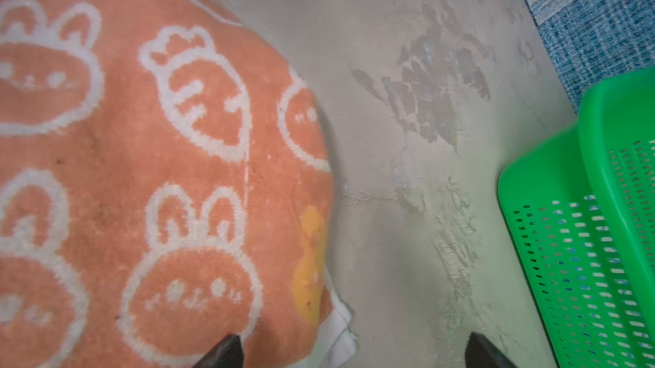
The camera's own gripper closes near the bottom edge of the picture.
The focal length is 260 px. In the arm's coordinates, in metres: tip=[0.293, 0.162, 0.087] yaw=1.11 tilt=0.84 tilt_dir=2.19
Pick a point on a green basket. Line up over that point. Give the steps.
Green basket: pixel (616, 204)
Going straight down, the gripper lands at: (313, 333)
Offset right in the picture ≈ 0.164 m
Offset up in the picture ≈ 0.063 m
Picture right, in the arm's axes = (cos(yaw), sin(yaw)) = (cos(1.11), sin(1.11)) = (0.445, 0.896)
Picture up, in the arm's axes = (-sin(yaw), cos(yaw)) = (-0.896, 0.445)
Move = offset right × picture right + offset up × picture up = 0.164 × (0.445, 0.896) + 0.063 × (-0.896, 0.445) = (0.017, 0.175) m
Target = tip + move = (0.293, 0.162) + (0.017, 0.175) = (0.310, 0.337) m
Length of the move = √(0.017² + 0.175²) = 0.176 m
Lined up already (within 0.02 m)? 0.176 ≥ 0.02, so no
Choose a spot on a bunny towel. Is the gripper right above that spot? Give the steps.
Bunny towel: pixel (160, 179)
Going straight down, the gripper lands at: (313, 333)
Offset right in the picture ≈ -0.070 m
Offset up in the picture ≈ 0.061 m
Picture right, in the arm's axes = (cos(yaw), sin(yaw)) = (cos(1.11), sin(1.11)) = (0.445, 0.896)
Picture up, in the arm's axes = (-sin(yaw), cos(yaw)) = (-0.896, 0.445)
Move = offset right × picture right + offset up × picture up = -0.070 × (0.445, 0.896) + 0.061 × (-0.896, 0.445) = (-0.086, -0.036) m
Target = tip + move = (0.293, 0.162) + (-0.086, -0.036) = (0.207, 0.126) m
Length of the move = √((-0.086)² + (-0.036)²) = 0.093 m
Lined up (within 0.02 m)? 0.093 ≥ 0.02, so no
